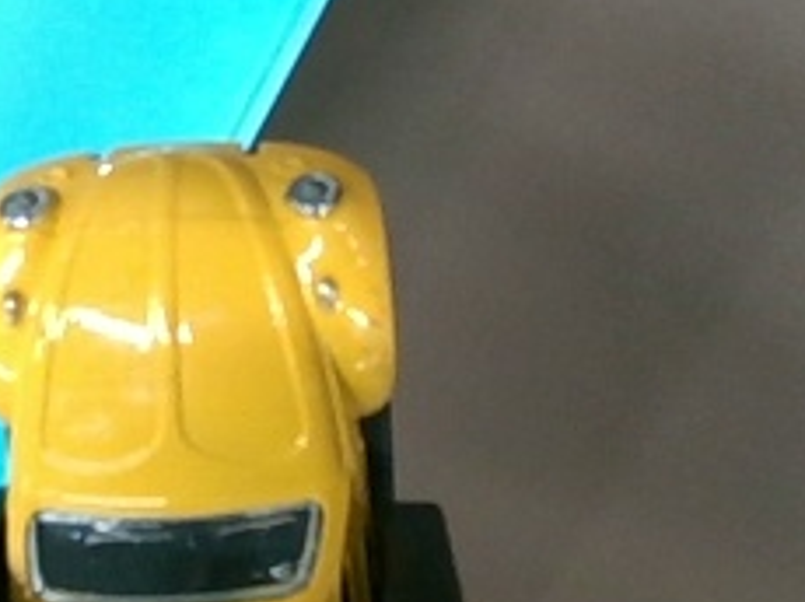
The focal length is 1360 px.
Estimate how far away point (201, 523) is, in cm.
14.0
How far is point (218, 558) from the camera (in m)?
0.140
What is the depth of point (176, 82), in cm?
42.0
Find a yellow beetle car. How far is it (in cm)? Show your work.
Position in the image: (180, 446)
Opposite edges: (3, 541), (385, 538)
Size in the image = √((385 - 3)² + (541 - 538)²) = 382 px
Actual size ≈ 4.2 cm
Distance = focal length · actual size / size in the image = 1360 · 4.2 / 382 = 15.0 cm
